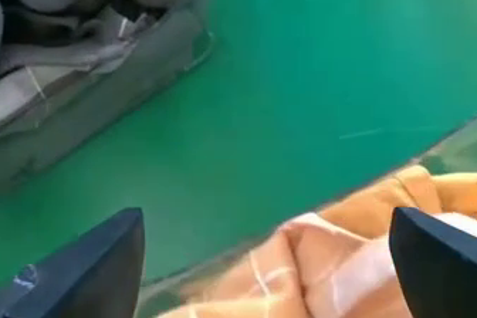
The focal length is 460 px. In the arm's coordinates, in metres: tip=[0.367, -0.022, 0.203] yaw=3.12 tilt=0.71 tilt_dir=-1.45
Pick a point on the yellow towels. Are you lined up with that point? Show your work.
Yellow towels: at (352, 313)
Where the gripper would land if it went straight down: (287, 278)
Gap right in the image: about 0.027 m
Gap up in the image: about -0.016 m
Image right, in the arm's axes = (cos(yaw), sin(yaw)) = (cos(3.12), sin(3.12)) = (-1.000, 0.022)
Image up, in the arm's axes = (-sin(yaw), cos(yaw)) = (-0.022, -1.000)
Move = gap right * image right + gap up * image up = 0.027 * (-1.000, 0.022) + (-0.016) * (-0.022, -1.000) = (-0.027, 0.017) m
New position = tip + move = (0.367, -0.022) + (-0.027, 0.017) = (0.340, -0.005) m
Distance to move = sqrt((-0.027)^2 + 0.017^2) = 0.032 m
Lined up (within 0.02 m)? 0.032 >= 0.02, so no
